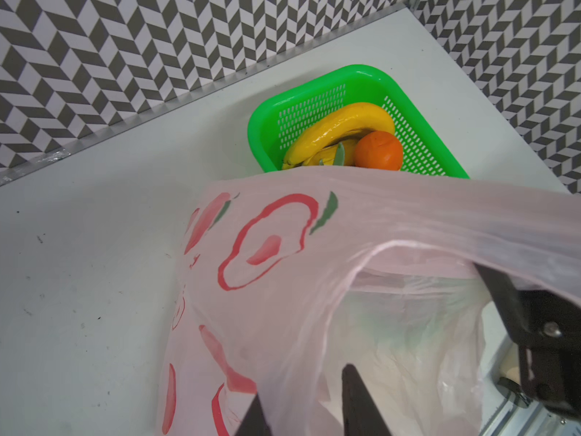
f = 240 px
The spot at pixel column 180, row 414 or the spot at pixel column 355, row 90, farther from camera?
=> spot at pixel column 355, row 90
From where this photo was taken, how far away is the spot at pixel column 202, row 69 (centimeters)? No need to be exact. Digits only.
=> 50
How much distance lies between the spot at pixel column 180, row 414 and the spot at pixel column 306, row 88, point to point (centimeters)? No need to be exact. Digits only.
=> 46
